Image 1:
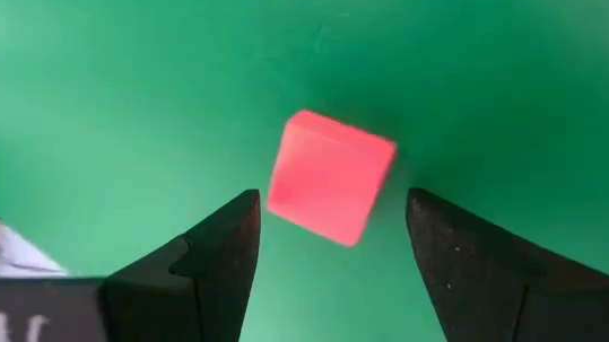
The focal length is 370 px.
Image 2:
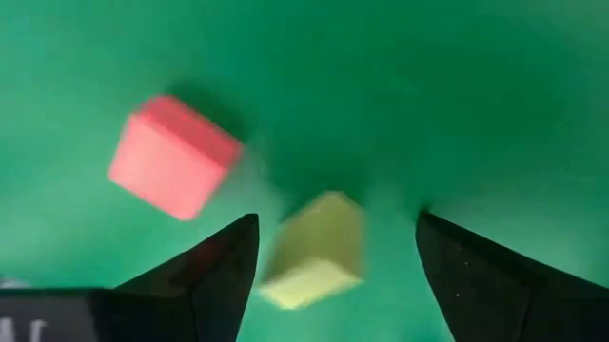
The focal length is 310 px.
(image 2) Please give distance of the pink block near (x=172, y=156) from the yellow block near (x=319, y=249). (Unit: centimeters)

5.3 cm

